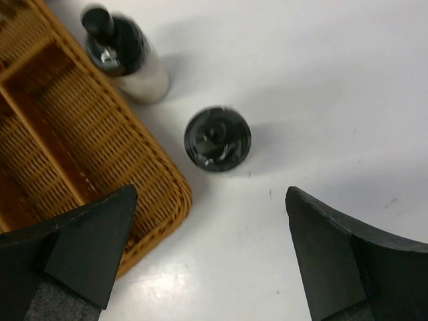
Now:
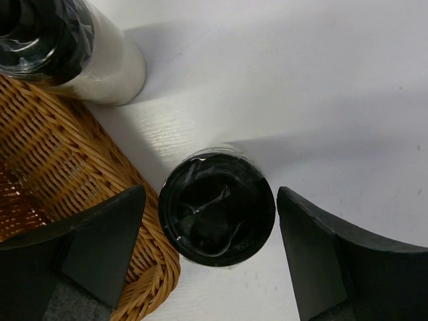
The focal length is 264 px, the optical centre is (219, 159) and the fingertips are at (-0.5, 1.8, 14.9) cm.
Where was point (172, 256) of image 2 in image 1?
[187, 191]
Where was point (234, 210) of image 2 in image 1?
[228, 136]
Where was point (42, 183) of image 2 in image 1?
[96, 155]
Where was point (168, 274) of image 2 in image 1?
[184, 203]
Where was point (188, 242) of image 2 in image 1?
[202, 157]
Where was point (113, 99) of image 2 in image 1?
[147, 98]
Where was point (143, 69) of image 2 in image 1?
[167, 81]
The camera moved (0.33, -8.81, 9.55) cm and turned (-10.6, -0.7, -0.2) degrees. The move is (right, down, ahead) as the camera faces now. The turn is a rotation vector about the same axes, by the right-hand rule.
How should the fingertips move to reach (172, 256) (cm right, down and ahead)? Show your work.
Match in image 1: (187, 191)
Lens distortion: small
With the camera's turn undone = (187, 191) rotated by (10.6, 0.7, 0.2) degrees = (190, 142)
Shift in y = 142 − 256 = -114 px
Pixels from centre = 142 − 159 = -17 px
Depth = (focal length × move down − pixels from centre × move ahead) / shift = (264 × (-8.81) − (-17) × 9.55) / (-114) = (-2325.84 − (-162.35)) / (-114) = -2163.49 / (-114) = 19.0 cm
Right of the camera = (x − centre x) × depth / focal length = (172 − 219) × 19.0 / 264 = -3.4 cm
Down from the camera = (y − centre y) × depth / focal length = (256 − 159) × 19.0 / 264 = 7.0 cm
From the fingertips = (right, down, depth) − fingertips = (-3.4, 7.0, 19.0) − (-0.5, 1.8, 14.9) = (-2.9, 5.2, 4.1) cm
Between the fingers? no
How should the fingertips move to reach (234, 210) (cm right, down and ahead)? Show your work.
Match in image 1: (228, 136)
Lens distortion: small
With the camera's turn undone = (228, 136) rotated by (10.6, 0.7, 0.2) degrees = (232, 85)
Shift in y = 85 − 210 = -125 px
Pixels from centre = 85 − 159 = -74 px
Depth = (focal length × move down − pixels from centre × move ahead) / shift = (264 × (-8.81) − (-74) × 9.55) / (-125) = (-2325.84 − (-706.7)) / (-125) = -1619.14 / (-125) = 13.0 cm
Right of the camera = (x − centre x) × depth / focal length = (234 − 219) × 13.0 / 264 = 0.7 cm
Down from the camera = (y − centre y) × depth / focal length = (210 − 159) × 13.0 / 264 = 2.5 cm
From the fingertips = (right, down, depth) − fingertips = (0.7, 2.5, 13.0) − (-0.5, 1.8, 14.9) = (1.2, 0.7, -1.9) cm
Between the fingers? maybe
